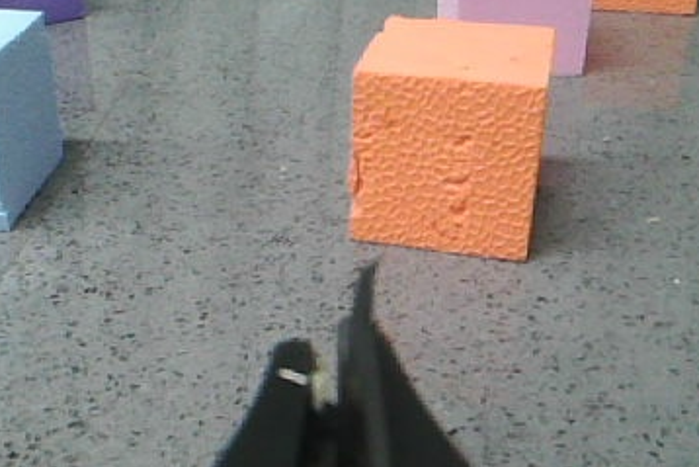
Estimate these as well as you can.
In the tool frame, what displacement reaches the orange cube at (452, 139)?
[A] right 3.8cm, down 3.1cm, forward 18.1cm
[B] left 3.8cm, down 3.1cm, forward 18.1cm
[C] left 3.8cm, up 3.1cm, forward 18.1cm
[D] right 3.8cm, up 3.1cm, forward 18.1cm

[A] right 3.8cm, down 3.1cm, forward 18.1cm

